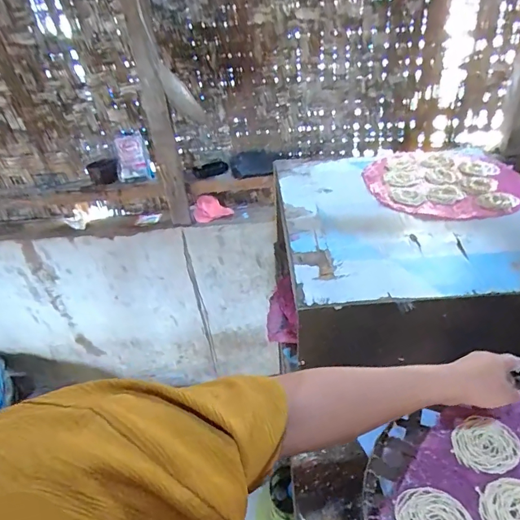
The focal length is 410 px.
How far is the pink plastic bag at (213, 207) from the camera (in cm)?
133.4
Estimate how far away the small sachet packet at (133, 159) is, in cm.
125.7
